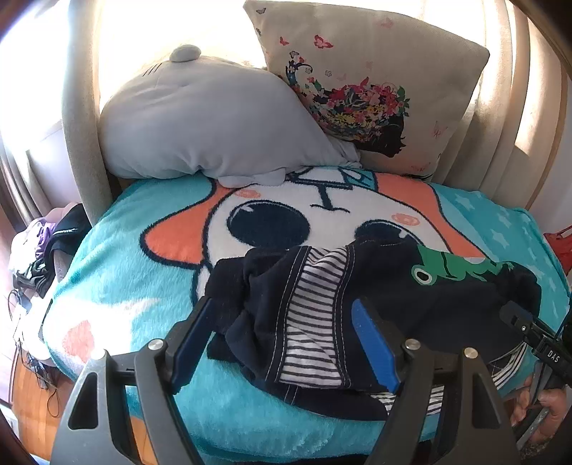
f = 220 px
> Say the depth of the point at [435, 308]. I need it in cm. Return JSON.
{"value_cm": 16.3}
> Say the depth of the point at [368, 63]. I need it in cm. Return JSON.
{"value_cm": 20.5}
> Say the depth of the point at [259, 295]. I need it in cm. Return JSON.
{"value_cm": 15.0}
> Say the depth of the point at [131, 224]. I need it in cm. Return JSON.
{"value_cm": 24.4}
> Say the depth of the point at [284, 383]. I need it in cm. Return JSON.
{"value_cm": 11.4}
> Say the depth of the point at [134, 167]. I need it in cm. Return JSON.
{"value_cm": 28.5}
